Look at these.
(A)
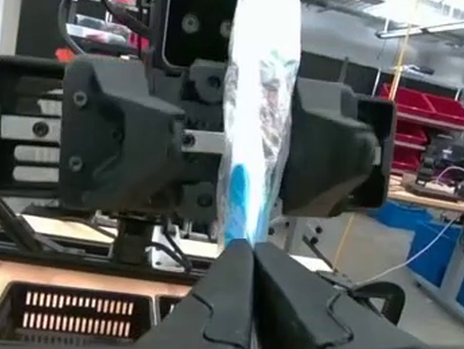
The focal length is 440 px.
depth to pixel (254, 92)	13 cm.
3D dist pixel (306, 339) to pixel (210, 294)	2 cm.
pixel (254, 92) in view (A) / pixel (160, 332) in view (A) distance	8 cm.
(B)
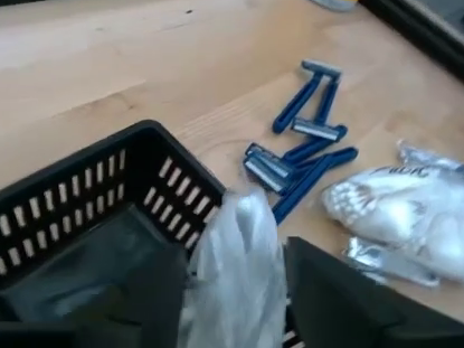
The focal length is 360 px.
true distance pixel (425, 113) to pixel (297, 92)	17 cm.
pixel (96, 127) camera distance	23 cm.
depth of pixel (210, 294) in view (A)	7 cm.
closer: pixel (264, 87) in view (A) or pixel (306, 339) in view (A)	Pixel (306, 339) in view (A).
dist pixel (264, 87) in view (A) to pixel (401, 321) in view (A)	284 cm.
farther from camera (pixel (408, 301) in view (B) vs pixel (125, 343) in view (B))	Pixel (408, 301) in view (B).
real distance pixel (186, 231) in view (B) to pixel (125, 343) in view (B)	14 cm.
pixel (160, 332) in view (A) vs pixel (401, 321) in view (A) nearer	Pixel (160, 332) in view (A).
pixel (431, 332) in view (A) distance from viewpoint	258 cm.
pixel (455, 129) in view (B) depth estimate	43 cm.
